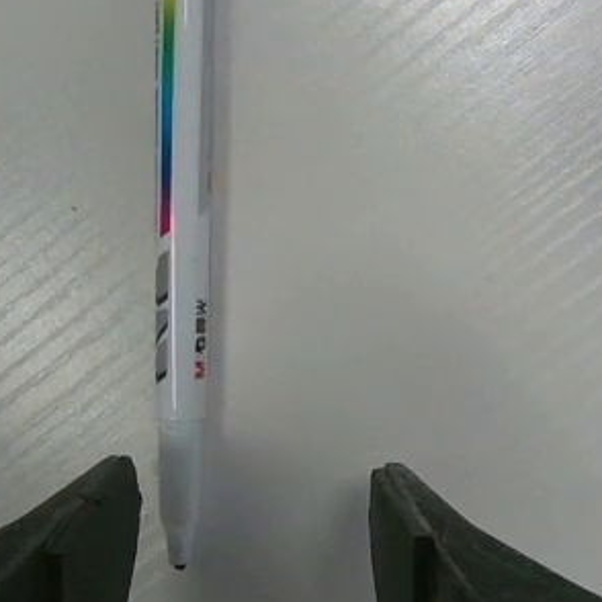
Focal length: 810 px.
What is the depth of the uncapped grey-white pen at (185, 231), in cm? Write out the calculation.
Real size ≈ 1.1 cm
Opposite edges: (156, 231), (211, 231)
Size in pixels = 211 - 156 = 55 px
Distance from the camera = focal length × real size / size in pixels = 810 × 1.1 / 55 = 16.2 cm
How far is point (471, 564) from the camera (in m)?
0.09
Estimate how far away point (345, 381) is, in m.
0.16
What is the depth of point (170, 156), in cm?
15.2
